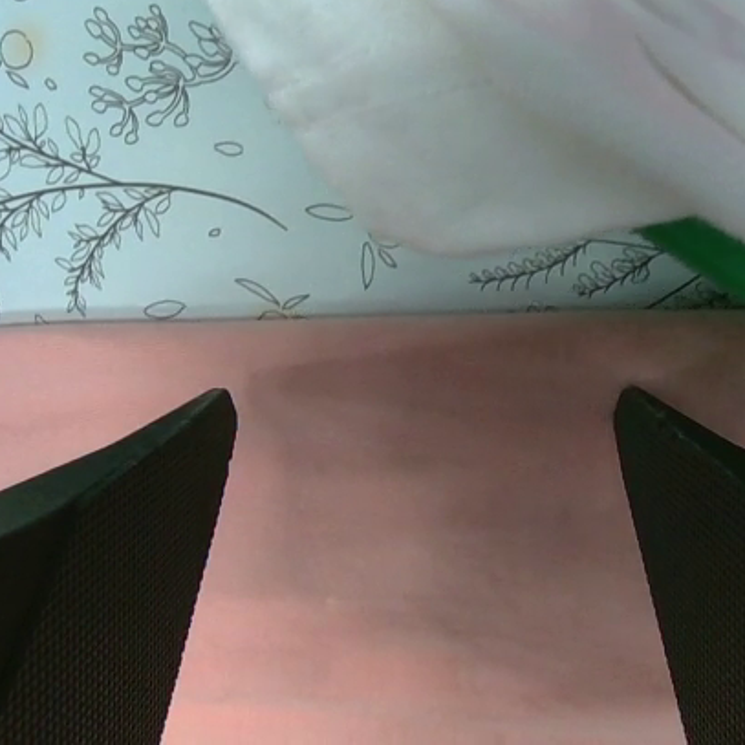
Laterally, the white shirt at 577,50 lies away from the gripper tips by 15 millimetres right.
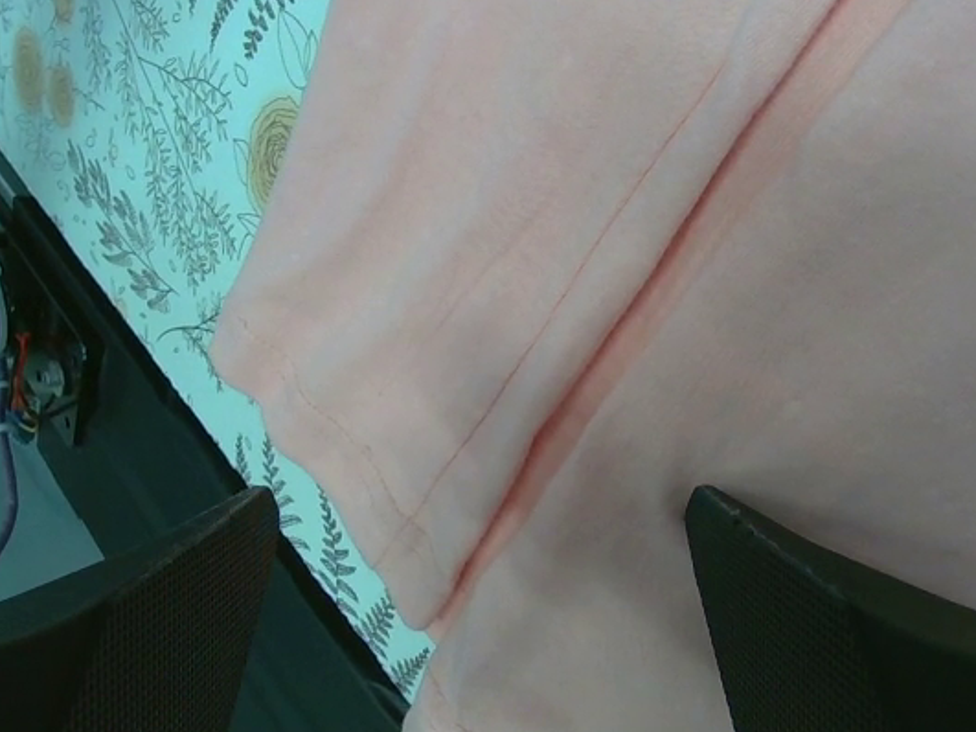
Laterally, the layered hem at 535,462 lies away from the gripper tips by 13 millimetres right.
